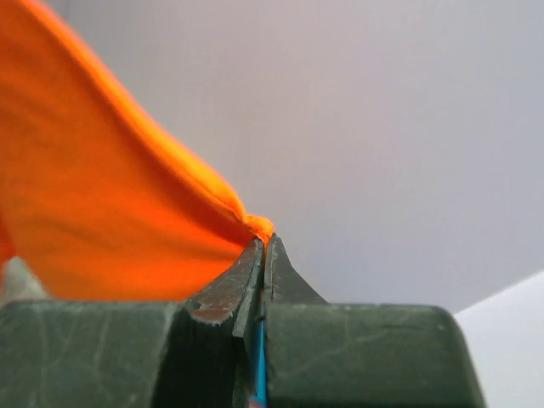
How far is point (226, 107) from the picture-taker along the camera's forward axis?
2.525 ft

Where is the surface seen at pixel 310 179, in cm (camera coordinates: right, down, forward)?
(7.1, -5.0, 74.4)

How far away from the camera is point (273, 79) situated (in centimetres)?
70.0

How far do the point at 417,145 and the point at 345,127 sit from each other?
142mm

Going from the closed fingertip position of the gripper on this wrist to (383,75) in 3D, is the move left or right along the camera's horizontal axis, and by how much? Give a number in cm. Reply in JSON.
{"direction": "right", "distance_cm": 19.7}

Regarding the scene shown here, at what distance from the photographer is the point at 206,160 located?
2.784ft

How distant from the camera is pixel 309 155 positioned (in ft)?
2.38

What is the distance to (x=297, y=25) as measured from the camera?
63.9 centimetres

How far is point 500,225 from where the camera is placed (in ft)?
2.00

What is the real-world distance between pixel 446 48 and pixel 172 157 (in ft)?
1.78

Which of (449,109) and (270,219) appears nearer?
(449,109)

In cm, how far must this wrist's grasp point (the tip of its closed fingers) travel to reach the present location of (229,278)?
5.5

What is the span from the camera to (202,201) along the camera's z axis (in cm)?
19.6

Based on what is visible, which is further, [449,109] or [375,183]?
[375,183]

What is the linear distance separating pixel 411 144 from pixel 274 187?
0.32 meters

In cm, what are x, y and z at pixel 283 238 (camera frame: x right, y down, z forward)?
(1.1, 8.9, 83.1)

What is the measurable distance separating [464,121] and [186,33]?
608mm

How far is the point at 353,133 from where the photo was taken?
0.67 metres

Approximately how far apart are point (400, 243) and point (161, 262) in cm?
60.3

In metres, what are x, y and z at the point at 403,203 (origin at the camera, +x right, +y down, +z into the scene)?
(0.252, 0.003, 0.675)

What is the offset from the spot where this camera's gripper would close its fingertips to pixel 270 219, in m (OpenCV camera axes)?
(-0.015, 0.025, 0.680)

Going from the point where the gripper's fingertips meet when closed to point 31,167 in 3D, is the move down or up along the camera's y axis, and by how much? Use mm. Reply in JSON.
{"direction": "up", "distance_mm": 40}

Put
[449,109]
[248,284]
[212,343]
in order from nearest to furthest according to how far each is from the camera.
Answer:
[212,343] < [248,284] < [449,109]

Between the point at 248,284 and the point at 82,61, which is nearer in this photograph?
the point at 248,284

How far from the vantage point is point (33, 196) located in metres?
0.20

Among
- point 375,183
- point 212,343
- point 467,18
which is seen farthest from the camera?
point 375,183

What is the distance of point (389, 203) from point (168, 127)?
1.889 ft
